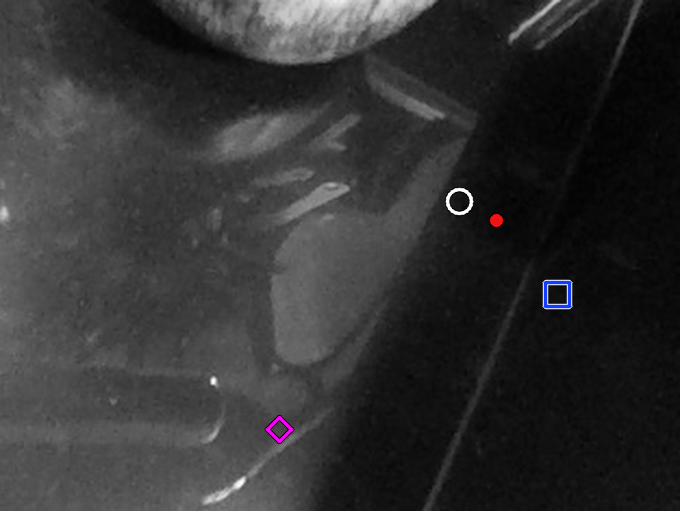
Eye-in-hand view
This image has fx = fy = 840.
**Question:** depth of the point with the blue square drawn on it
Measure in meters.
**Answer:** 0.175 m

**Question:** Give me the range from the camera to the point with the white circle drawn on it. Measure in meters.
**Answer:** 0.187 m

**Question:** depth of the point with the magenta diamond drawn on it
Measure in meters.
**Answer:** 0.166 m

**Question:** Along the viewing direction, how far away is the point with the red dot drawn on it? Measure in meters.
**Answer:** 0.189 m

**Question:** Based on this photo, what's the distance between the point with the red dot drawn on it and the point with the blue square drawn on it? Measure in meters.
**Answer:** 0.023 m

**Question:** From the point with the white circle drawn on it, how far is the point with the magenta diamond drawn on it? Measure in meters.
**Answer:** 0.063 m

